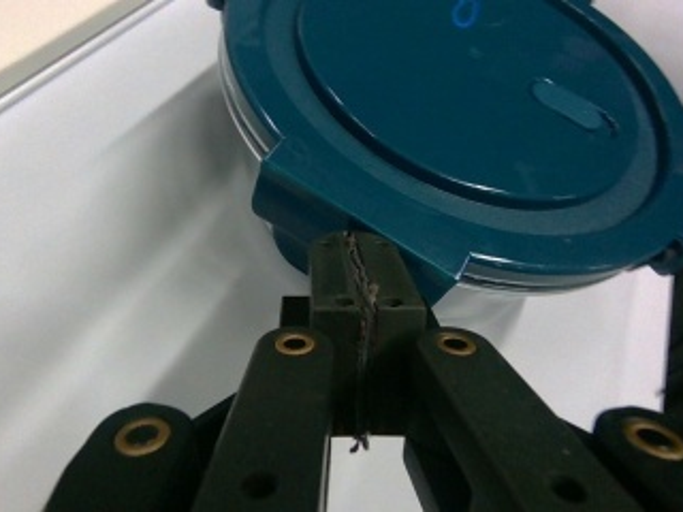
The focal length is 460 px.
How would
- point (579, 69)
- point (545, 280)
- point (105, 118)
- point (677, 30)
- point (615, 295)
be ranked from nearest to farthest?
point (545, 280), point (579, 69), point (105, 118), point (615, 295), point (677, 30)

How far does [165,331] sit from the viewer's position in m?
0.14

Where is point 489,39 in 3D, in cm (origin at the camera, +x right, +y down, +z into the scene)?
(4.5, -6.6, 14.3)

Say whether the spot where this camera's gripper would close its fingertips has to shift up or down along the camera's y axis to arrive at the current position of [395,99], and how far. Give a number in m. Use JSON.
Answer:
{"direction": "up", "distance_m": 0.046}

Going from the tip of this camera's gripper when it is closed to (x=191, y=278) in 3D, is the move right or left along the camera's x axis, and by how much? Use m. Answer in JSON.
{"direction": "left", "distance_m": 0.052}

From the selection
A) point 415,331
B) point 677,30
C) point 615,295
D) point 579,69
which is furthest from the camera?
point 677,30

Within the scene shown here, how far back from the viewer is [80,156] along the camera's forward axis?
0.17 meters

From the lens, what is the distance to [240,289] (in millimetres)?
158

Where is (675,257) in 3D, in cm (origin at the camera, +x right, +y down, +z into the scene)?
(8.0, 0.0, 11.8)

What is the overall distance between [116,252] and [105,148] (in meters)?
0.05

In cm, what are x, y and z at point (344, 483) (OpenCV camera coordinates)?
(0.1, 6.7, 13.6)

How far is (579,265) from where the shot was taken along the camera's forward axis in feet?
0.34

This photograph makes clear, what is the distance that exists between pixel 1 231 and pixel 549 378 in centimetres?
19.7

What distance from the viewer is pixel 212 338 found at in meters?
0.15

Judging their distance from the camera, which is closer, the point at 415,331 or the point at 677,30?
the point at 415,331

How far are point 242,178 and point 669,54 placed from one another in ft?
1.01

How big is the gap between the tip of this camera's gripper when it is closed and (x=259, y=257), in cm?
6.1

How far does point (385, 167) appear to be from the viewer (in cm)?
10.6

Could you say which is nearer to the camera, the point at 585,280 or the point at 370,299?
the point at 370,299

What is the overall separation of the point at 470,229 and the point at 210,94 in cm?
14.5

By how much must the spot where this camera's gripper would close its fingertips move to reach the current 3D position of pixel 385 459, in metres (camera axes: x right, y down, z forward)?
(0.012, 0.054, 0.028)

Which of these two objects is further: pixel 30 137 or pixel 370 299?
pixel 30 137

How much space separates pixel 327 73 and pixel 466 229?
5.1 cm

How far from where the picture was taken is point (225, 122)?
0.637 feet

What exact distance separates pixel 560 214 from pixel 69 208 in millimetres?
153

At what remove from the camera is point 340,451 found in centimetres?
14.0

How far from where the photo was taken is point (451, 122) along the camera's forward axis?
0.380 ft
